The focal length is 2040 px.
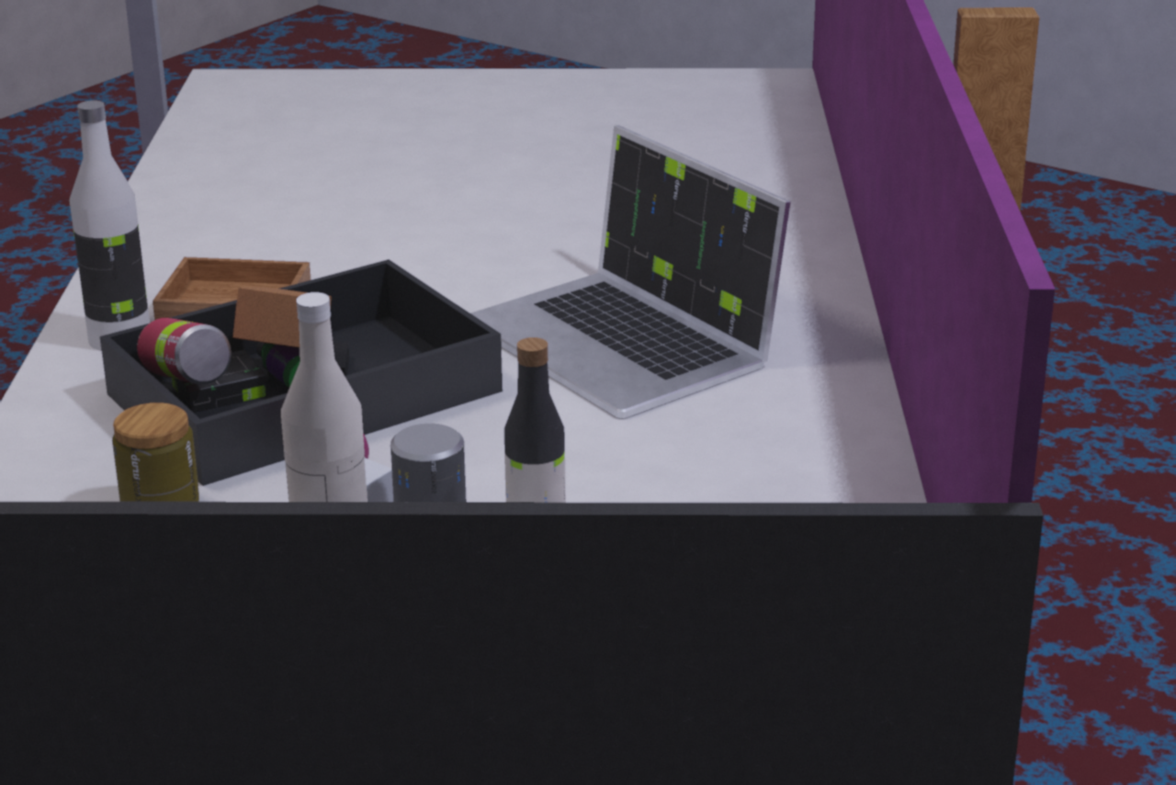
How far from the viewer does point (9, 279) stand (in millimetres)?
4486

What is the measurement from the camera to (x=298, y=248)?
2.74 m

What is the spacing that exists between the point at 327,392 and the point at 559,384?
526mm

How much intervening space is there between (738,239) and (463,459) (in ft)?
1.76

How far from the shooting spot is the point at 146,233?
109.99 inches

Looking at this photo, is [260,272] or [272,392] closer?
[272,392]

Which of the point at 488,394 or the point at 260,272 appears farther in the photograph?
the point at 260,272

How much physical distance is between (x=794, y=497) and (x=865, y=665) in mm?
449

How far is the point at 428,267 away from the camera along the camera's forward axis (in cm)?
268.6

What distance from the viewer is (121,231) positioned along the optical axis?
2.40 metres

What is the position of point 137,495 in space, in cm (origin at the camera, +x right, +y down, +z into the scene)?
(-46.3, 10.6, 209.2)

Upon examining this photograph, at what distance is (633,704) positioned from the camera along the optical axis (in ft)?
5.70

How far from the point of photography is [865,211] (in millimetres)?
2666

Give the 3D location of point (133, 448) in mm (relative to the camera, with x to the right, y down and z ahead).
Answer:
(-462, 57, 2071)

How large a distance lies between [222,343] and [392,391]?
19.4 cm

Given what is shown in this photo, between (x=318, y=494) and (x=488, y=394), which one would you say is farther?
(x=488, y=394)

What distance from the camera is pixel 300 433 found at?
1.91 meters

